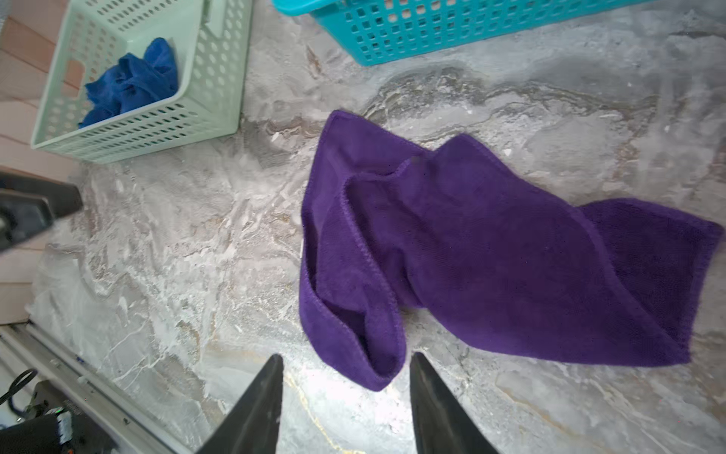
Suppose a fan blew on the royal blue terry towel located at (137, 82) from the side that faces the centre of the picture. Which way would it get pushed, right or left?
left
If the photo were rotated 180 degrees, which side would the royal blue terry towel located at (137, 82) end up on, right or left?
right
